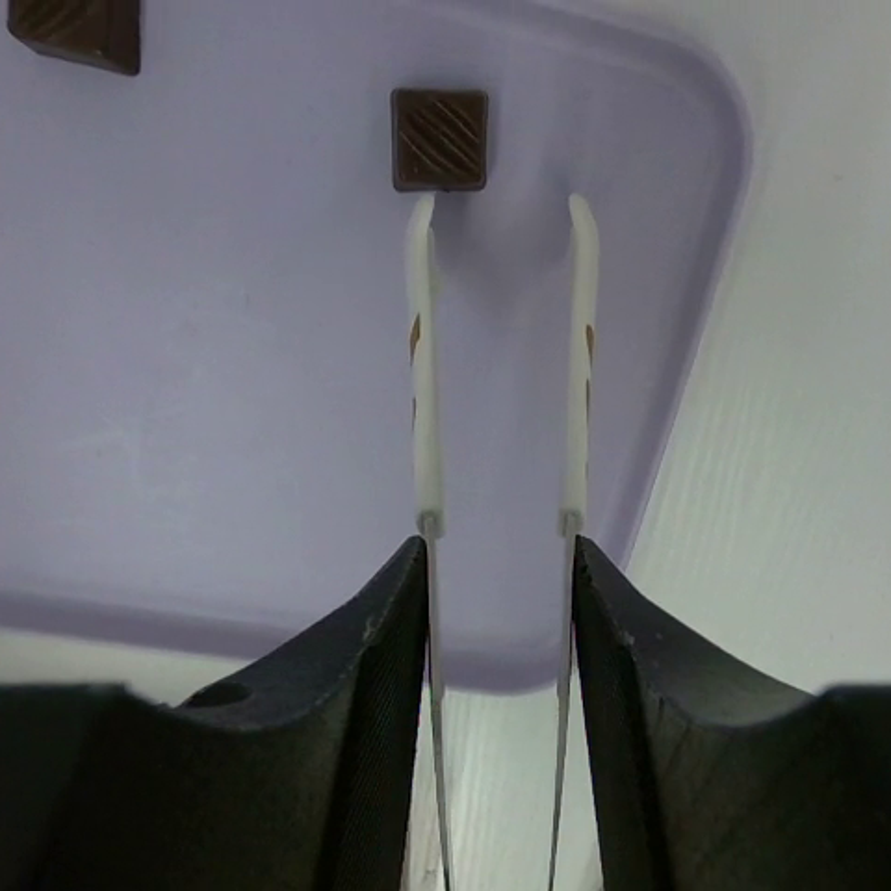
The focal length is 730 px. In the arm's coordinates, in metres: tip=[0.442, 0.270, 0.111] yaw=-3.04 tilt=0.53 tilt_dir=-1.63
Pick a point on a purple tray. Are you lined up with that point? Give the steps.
Purple tray: at (162, 260)
Going straight down, the gripper lands at: (472, 415)
Gap right in the image: about -0.090 m
Gap up in the image: about 0.051 m
Image right, in the arm's axes = (cos(yaw), sin(yaw)) = (cos(-3.04), sin(-3.04)) = (-0.995, -0.101)
Image up, in the arm's axes = (-sin(yaw), cos(yaw)) = (0.101, -0.995)
Move = gap right * image right + gap up * image up = -0.090 * (-0.995, -0.101) + 0.051 * (0.101, -0.995) = (0.095, -0.042) m
Goal = tip + move = (0.442, 0.270) + (0.095, -0.042) = (0.537, 0.228) m
Length of the move = sqrt(0.095^2 + (-0.042)^2) = 0.104 m
Lined up (within 0.02 m)? 0.104 >= 0.02, so no
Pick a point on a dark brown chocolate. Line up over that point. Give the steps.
Dark brown chocolate: at (439, 125)
Going straight down, the gripper lands at: (472, 415)
Gap right in the image: about -0.008 m
Gap up in the image: about 0.086 m
Image right, in the arm's axes = (cos(yaw), sin(yaw)) = (cos(-3.04), sin(-3.04)) = (-0.995, -0.101)
Image up, in the arm's axes = (-sin(yaw), cos(yaw)) = (0.101, -0.995)
Move = gap right * image right + gap up * image up = -0.008 * (-0.995, -0.101) + 0.086 * (0.101, -0.995) = (0.017, -0.085) m
Goal = tip + move = (0.442, 0.270) + (0.017, -0.085) = (0.459, 0.185) m
Length of the move = sqrt(0.017^2 + (-0.085)^2) = 0.087 m
Lined up before the move (within 0.02 m)? 0.087 >= 0.02, so no
